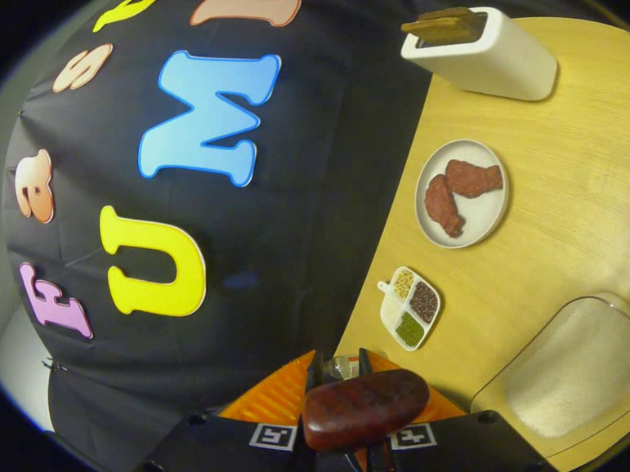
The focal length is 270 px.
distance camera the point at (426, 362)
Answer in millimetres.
416 mm

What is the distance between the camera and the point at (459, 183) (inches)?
15.1 in

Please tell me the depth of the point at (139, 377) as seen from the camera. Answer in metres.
0.642 m

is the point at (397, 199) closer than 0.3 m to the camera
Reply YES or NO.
NO

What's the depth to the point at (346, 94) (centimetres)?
54.6 cm

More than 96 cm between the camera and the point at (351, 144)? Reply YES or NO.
NO

